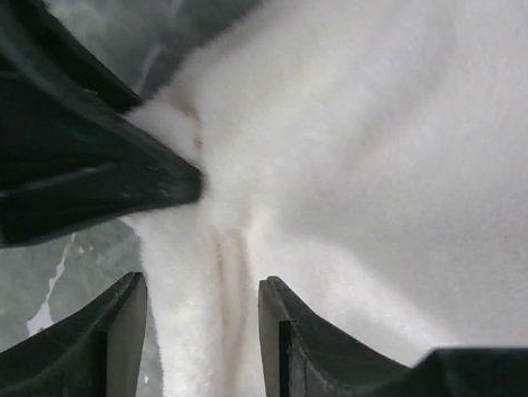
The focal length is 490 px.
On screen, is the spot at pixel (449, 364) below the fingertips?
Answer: yes
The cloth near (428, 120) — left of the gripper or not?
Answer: no
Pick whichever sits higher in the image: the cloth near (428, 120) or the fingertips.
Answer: the cloth near (428, 120)
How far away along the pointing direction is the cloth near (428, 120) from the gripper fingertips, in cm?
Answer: 4.4
